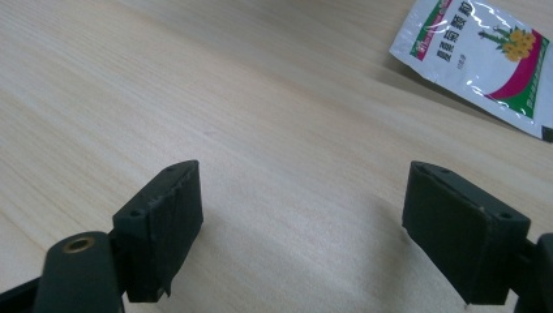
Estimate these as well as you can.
Compared with the spot at pixel (432,232), is the spot at pixel (322,176) closer to the camera? True or false?
Answer:
False
Compared with the spot at pixel (421,236), is the spot at pixel (286,197) closer to the camera? True or false?
Answer:
False
Compared with the spot at pixel (282,153), is the spot at pixel (346,256) closer to the camera? True or false?
Answer:
True
In this picture, how far from the camera is the spot at pixel (329,191)? A rough figure will do. Tell me briefly.
Answer:
Looks like 11cm.
Can you measure the spot at pixel (346,256) to the spot at pixel (286,197)? A rough figure will do. Tell me briefly.
Answer:
3cm or so.
What is the direct line distance between the spot at pixel (322,176) and the spot at pixel (282,153)? A rough figure will do. Tell me briefly.
Answer:
2cm or so.
